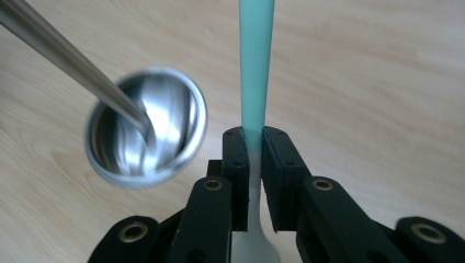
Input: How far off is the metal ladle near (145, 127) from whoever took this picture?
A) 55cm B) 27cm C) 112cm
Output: B)
